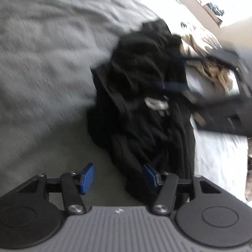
What is the depth value of the grey bed at (20,87)?
143 mm
Of the two, the spot at (54,79) and the spot at (25,170), which is closest to the camera?
the spot at (25,170)
Does the spot at (81,21) lie farther from the camera than the spot at (196,31)? Reply YES or NO.
NO
